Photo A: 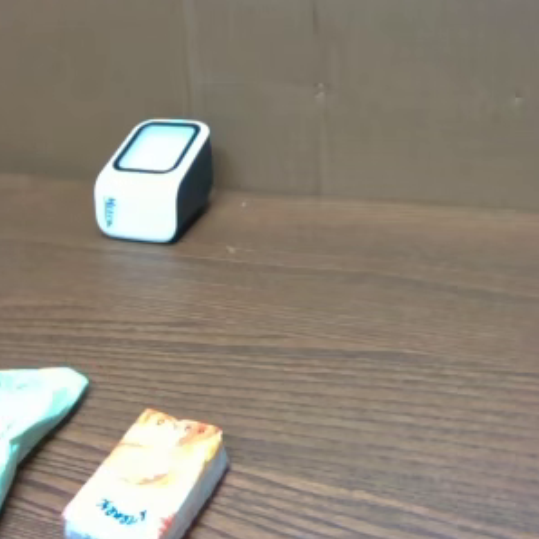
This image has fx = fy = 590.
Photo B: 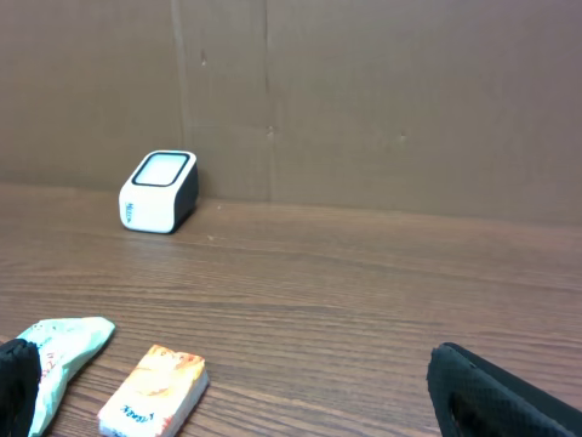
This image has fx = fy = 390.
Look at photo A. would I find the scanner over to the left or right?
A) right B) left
B)
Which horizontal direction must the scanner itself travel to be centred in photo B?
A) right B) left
A)
